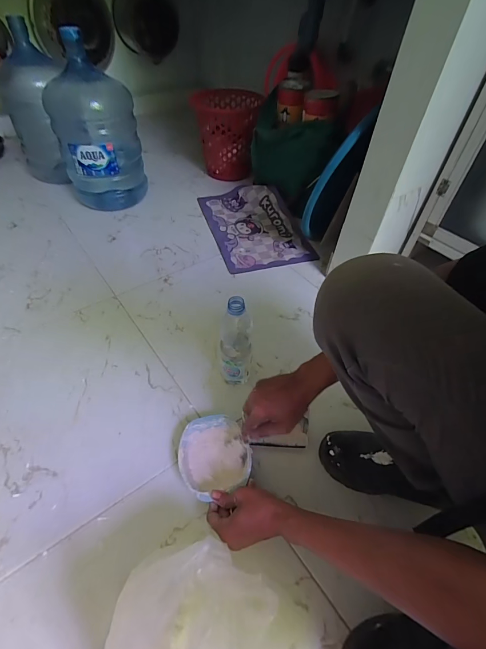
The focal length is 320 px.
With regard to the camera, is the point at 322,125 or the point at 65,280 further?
the point at 322,125

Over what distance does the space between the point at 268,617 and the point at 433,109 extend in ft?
2.786

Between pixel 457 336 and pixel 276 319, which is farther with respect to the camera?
pixel 276 319

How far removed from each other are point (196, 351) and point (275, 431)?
318mm

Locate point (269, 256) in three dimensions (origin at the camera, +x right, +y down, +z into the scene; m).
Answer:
(0.085, -0.217, 1.030)

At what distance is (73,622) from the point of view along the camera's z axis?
17.76 inches

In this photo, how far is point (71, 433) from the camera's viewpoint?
2.059 ft

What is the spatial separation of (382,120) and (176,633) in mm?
875

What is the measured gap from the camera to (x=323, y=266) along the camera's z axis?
1.006 m

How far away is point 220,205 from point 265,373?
75.3 cm

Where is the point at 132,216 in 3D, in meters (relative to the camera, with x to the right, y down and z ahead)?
(-0.392, -0.384, 1.146)

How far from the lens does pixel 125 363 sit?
741 millimetres

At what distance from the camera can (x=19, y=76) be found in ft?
3.535

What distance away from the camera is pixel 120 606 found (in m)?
0.388

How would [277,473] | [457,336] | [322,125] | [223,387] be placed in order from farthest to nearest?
[322,125], [223,387], [277,473], [457,336]

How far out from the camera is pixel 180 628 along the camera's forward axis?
1.109 feet

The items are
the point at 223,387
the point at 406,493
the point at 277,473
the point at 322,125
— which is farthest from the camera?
the point at 322,125

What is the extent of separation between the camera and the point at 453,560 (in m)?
0.307

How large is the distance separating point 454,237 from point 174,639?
942 mm

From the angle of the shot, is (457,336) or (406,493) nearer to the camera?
(457,336)

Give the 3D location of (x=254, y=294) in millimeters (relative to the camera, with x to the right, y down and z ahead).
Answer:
(33, -85, 911)

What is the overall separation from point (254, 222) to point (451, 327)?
0.955 m

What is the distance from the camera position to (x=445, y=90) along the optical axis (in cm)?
58.6
